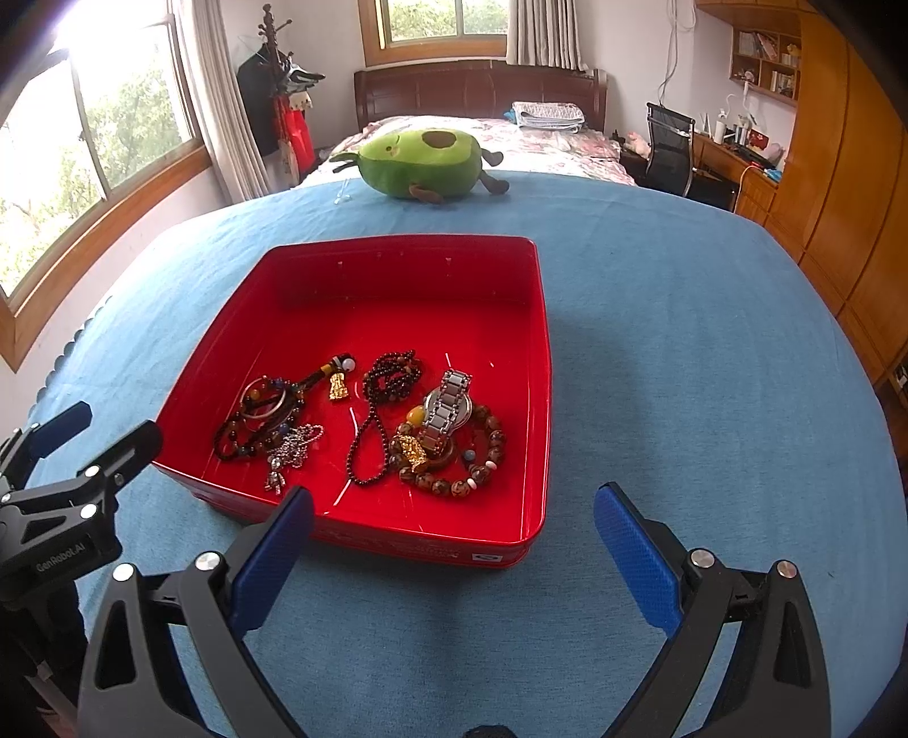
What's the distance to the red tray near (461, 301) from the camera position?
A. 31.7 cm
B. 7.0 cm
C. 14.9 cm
A
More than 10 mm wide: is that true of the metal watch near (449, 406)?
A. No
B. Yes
B
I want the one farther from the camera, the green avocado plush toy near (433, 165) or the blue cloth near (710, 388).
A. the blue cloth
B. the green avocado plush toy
B
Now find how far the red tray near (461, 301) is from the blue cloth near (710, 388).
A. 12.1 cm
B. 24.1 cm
B
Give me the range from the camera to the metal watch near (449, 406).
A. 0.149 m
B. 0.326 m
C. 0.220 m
C
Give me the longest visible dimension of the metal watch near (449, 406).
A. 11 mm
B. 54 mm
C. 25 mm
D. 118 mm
B
